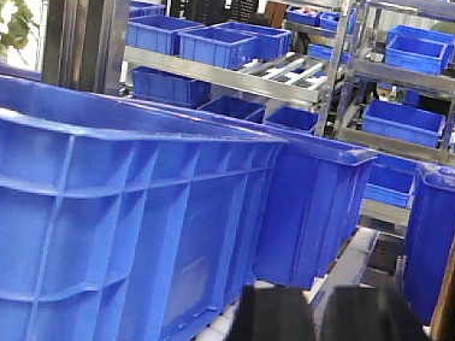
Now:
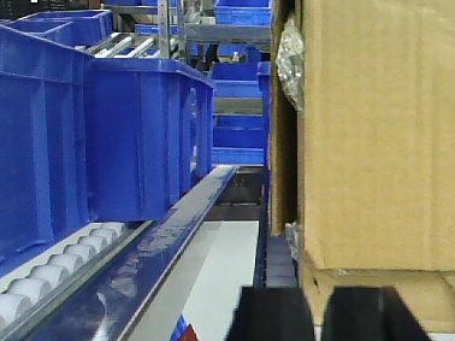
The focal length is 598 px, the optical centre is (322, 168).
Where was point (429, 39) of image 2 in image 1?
out of view
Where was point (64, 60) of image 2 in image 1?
[266, 150]
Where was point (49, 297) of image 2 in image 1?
out of view
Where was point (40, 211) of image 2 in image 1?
[217, 280]
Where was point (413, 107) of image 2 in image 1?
out of view
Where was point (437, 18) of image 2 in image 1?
out of view
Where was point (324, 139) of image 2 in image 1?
out of view
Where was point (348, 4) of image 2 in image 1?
out of view
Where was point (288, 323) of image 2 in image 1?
on the gripper
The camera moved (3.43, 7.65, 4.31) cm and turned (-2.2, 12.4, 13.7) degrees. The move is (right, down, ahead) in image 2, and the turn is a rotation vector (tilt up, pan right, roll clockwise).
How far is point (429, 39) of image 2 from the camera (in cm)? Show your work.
Same point in image 1: out of view, so can't triangulate
Estimated depth ≈ 29.8 cm
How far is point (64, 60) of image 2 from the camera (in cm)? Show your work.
Same point in image 1: (266, 150)
Lens distortion: small
With the camera's turn undone = (266, 150) rotated by (2.2, -12.4, -13.7) degrees = (126, 156)
Shift in y = 156 - 60 = 96 px
Pixels from centre = 156 - 168 = -12 px
Depth = (focal length × move down - pixels from centre × move ahead) / shift = (598 × 7.65 - (-12) × 4.31) / 96 = (4574.7 - (-51.72)) / 96 = 4626.42 / 96 = 48.2 cm
